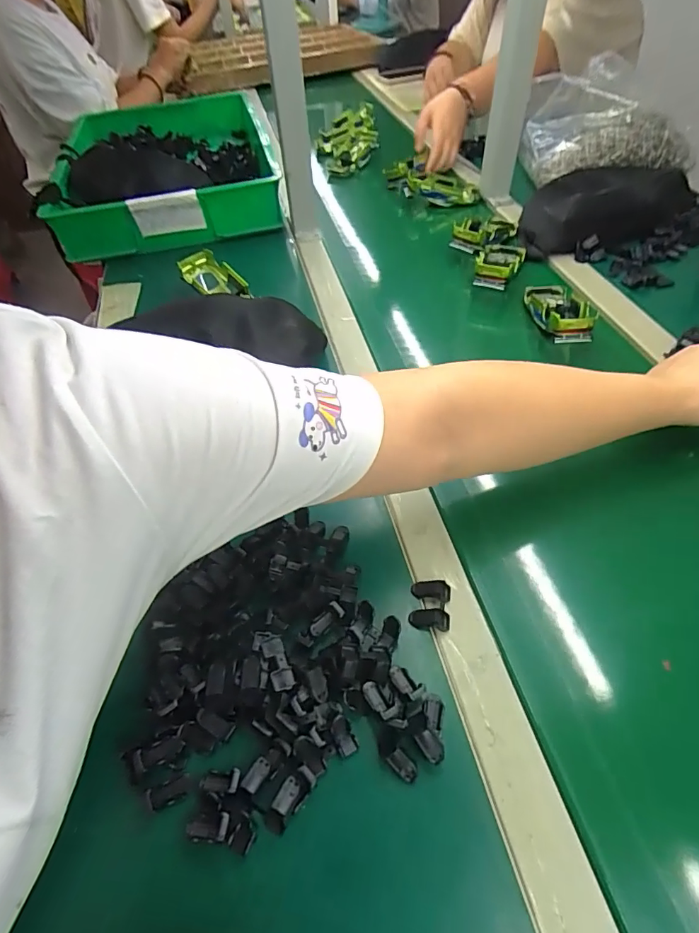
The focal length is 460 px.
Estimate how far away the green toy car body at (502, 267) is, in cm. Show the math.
Edge pixels: (474, 263), (523, 263)
True span ≈ 6.9 cm
Apparent span = 523 - 474 = 49 px
Distance = focal length * true span / apparent span = 460 * 6.9 / 49 = 64.8 cm
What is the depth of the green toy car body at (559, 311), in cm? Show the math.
Edge pixels: (527, 313), (596, 313)
True span ≈ 8.5 cm
Apparent span = 596 - 527 = 69 px
Distance = focal length * true span / apparent span = 460 * 8.5 / 69 = 56.7 cm
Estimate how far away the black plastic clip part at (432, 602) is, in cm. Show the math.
Edge pixels: (430, 580), (430, 631)
True span ≈ 3.9 cm
Apparent span = 631 - 580 = 51 px
Distance = focal length * true span / apparent span = 460 * 3.9 / 51 = 35.2 cm
